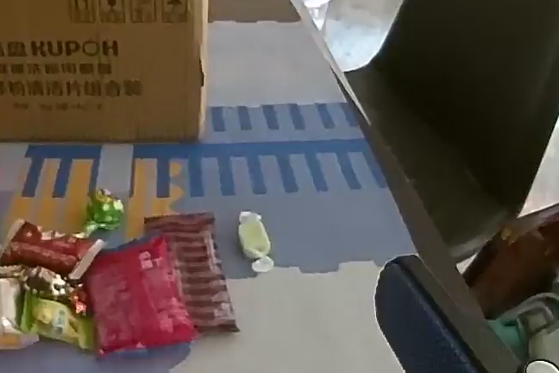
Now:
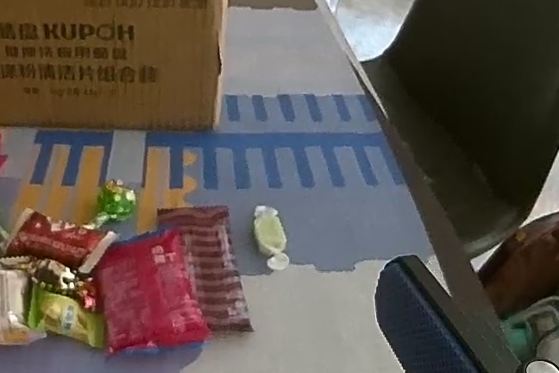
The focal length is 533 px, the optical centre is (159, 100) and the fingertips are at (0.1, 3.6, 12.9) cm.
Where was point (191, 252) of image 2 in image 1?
[178, 257]
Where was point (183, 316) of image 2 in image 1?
[170, 318]
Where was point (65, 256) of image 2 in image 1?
[55, 264]
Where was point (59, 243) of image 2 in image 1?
[49, 252]
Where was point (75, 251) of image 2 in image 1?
[65, 259]
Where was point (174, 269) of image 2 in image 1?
[161, 274]
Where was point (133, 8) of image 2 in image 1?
[116, 24]
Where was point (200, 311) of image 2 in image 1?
[187, 313]
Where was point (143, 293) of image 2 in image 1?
[132, 297]
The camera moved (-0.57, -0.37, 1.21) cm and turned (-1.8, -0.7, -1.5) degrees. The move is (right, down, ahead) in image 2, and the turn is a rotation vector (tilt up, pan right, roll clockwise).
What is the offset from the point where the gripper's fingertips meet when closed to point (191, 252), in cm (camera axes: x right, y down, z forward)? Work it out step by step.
In image 1: (178, 257)
Lens distortion: small
Corrected for the turn = (178, 257) rotated by (1.8, 0.7, 1.5) degrees = (180, 240)
Parallax in y = 240 - 252 = -12 px
Pixels from centre = 240 - 100 = 140 px
Depth = (focal length * move down - pixels from centre * move ahead) / parallax = (533 * (-0.37) - 140 * 1.21) / (-12) = (-197.21 - 169.4) / (-12) = -366.61 / (-12) = 30.6 cm
Right of the camera ≈ 1.9 cm
Down from the camera ≈ 9.0 cm
From the fingertips = (right, down, depth) - fingertips = (1.9, 9.0, 30.6) - (0.1, 3.6, 12.9) = (1.8, 5.4, 17.7) cm
Between the fingers? no
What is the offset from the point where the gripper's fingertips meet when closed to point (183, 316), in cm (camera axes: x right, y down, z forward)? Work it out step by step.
In image 1: (170, 318)
Lens distortion: significant, but it mostly cancels in the depth
Corrected for the turn = (170, 318) rotated by (1.8, 0.7, 1.5) degrees = (171, 299)
Parallax in y = 299 - 316 = -17 px
Pixels from centre = 299 - 100 = 199 px
Depth = (focal length * move down - pixels from centre * move ahead) / parallax = (533 * (-0.37) - 199 * 1.21) / (-17) = (-197.21 - 240.79) / (-17) = -438 / (-17) = 25.8 cm
Right of the camera ≈ 1.2 cm
Down from the camera ≈ 11.1 cm
From the fingertips = (right, down, depth) - fingertips = (1.2, 11.1, 25.8) - (0.1, 3.6, 12.9) = (1.1, 7.5, 12.9) cm
Between the fingers? no
